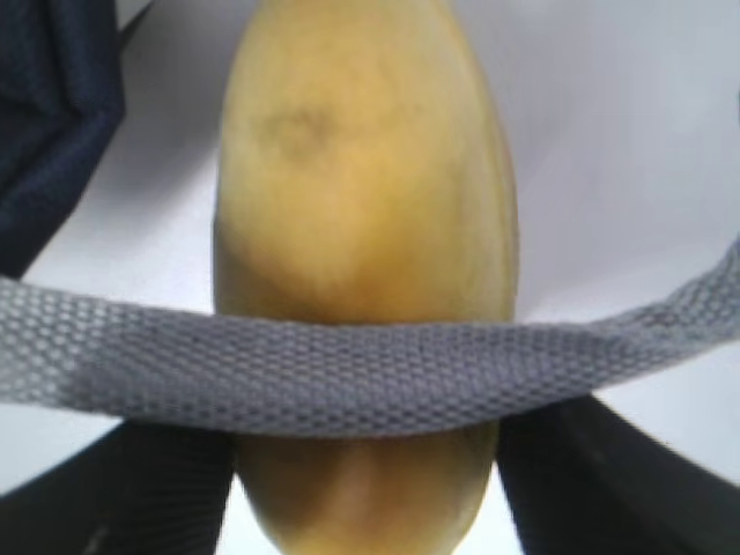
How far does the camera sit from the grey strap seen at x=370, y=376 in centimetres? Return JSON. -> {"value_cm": 8.7}
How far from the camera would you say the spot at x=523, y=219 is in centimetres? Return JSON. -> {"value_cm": 15.1}
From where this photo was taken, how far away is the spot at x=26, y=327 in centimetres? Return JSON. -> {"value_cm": 7.9}
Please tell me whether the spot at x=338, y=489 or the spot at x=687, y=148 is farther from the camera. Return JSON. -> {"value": "spot at x=687, y=148"}
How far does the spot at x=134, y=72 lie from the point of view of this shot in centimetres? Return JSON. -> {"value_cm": 15.5}
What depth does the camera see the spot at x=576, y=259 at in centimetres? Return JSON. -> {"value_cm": 15.2}
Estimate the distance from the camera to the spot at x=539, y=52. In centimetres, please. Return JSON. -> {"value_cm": 14.1}
